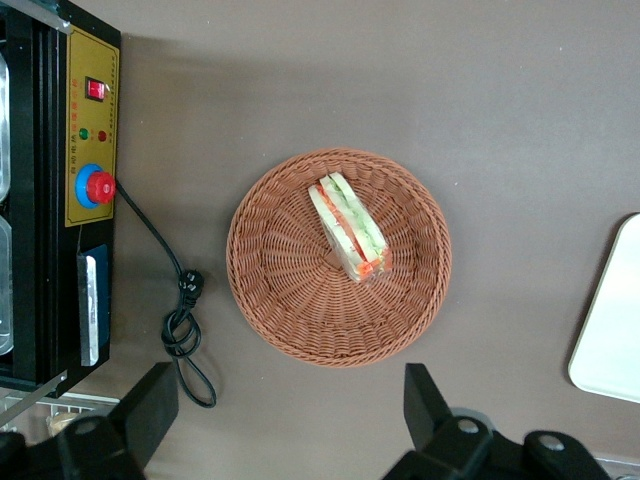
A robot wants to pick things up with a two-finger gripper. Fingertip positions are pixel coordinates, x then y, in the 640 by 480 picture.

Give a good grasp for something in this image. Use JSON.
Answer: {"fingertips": [[160, 309], [202, 313]]}

